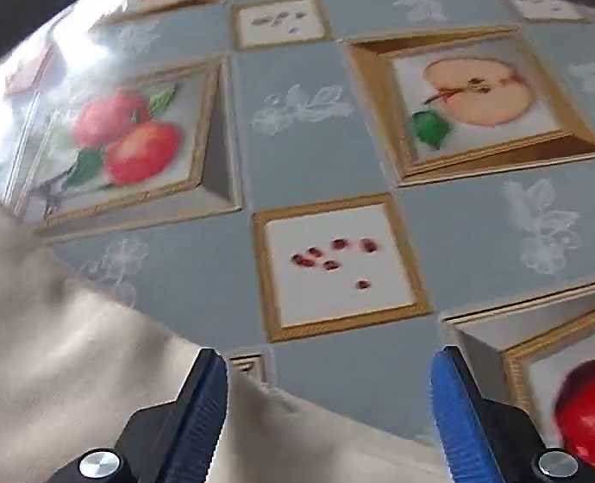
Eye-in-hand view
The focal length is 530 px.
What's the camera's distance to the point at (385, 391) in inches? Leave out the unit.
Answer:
7.6
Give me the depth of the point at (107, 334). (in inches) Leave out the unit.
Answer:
6.9
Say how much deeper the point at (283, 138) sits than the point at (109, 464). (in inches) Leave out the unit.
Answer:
7.9
